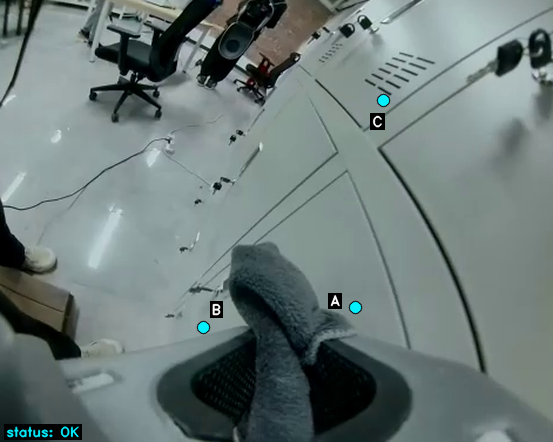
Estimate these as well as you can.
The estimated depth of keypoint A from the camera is 8 centimetres.
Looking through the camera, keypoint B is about 29 centimetres away.
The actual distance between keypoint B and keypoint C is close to 42 centimetres.
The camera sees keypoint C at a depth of 13 centimetres.
